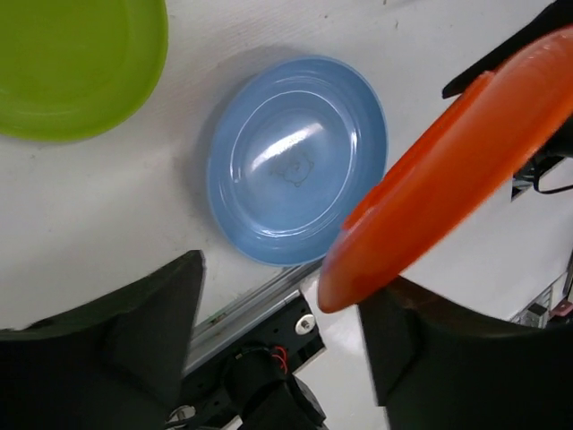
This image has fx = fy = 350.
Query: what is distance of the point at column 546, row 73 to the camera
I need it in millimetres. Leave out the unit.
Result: 86
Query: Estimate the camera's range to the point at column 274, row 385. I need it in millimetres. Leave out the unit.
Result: 341
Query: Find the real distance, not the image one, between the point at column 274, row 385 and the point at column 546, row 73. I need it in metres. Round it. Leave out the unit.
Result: 0.33
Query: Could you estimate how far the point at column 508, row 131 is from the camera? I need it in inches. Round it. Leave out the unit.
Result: 3
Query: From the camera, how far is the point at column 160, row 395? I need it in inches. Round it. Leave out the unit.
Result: 4
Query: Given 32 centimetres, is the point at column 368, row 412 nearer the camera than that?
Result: Nope.
